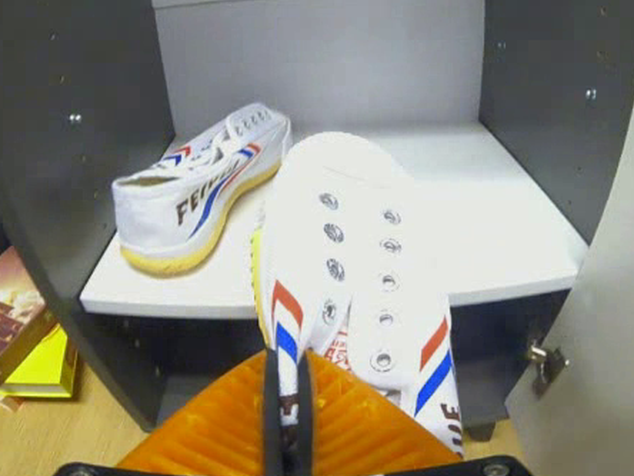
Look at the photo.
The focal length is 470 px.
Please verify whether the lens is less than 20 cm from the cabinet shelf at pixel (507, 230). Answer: No
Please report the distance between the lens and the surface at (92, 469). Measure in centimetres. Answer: 7.4 cm
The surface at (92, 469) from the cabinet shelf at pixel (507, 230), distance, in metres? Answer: 0.286 m
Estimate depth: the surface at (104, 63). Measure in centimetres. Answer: 28.9 cm
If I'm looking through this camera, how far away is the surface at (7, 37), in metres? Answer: 0.174 m
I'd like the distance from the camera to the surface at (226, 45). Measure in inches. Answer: 16.0 in
